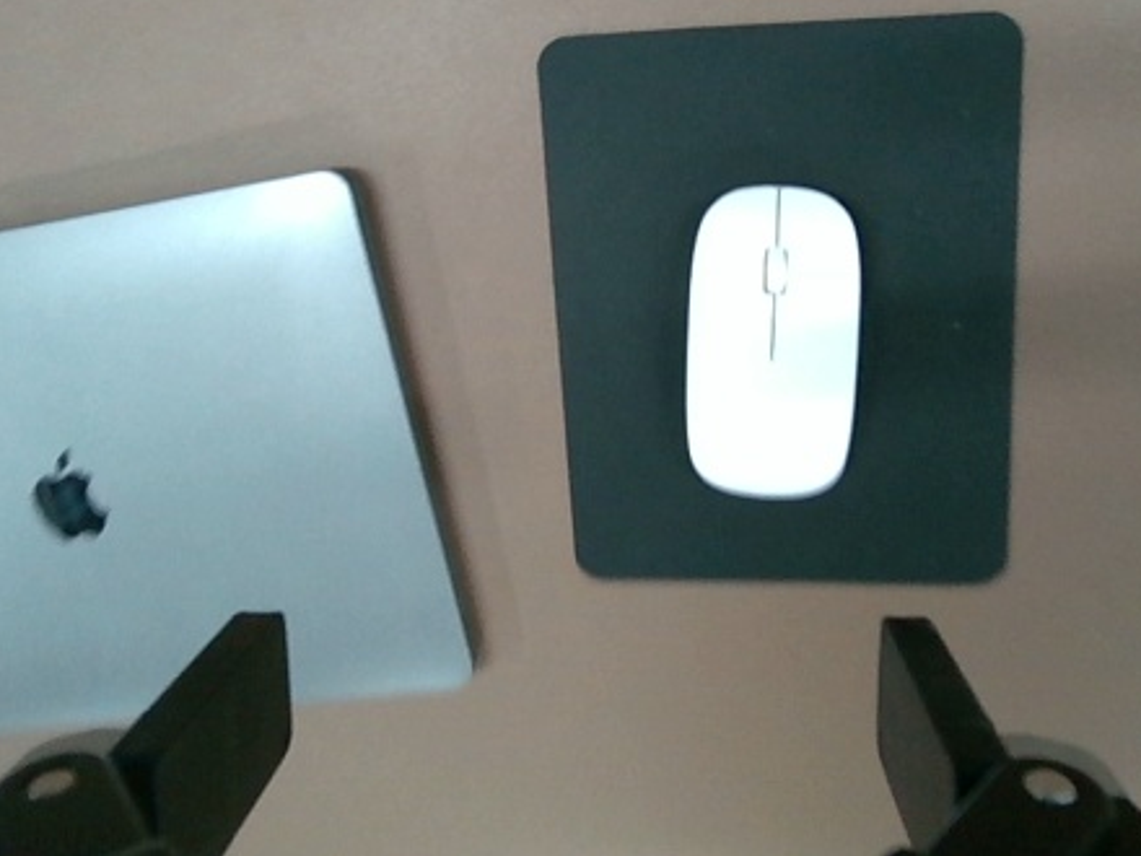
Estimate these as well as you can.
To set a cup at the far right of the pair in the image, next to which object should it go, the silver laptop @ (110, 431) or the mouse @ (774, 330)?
The mouse
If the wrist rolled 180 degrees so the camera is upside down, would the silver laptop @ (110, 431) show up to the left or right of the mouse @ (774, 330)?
Right
